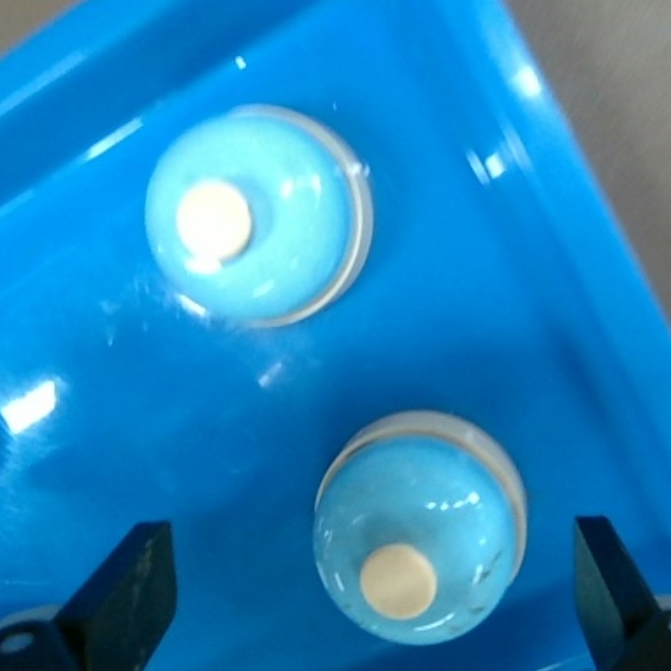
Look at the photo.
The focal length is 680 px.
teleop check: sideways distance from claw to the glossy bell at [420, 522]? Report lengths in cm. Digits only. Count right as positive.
1.1
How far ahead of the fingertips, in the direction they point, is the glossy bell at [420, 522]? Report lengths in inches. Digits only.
0.3
